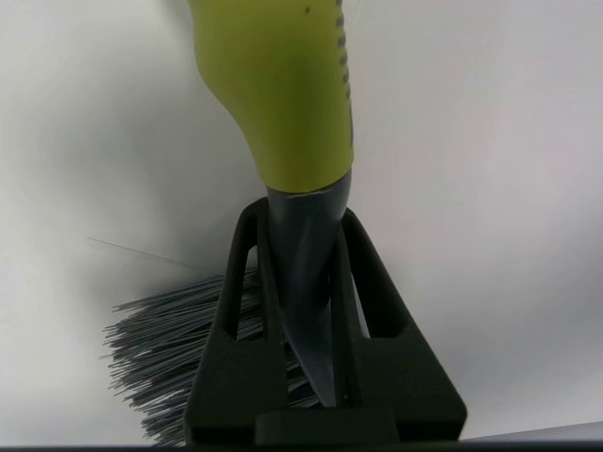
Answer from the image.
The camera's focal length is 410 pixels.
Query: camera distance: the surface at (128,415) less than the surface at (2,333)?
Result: no
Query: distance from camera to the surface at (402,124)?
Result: 11.2 cm
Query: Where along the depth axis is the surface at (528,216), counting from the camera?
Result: 13.6 cm
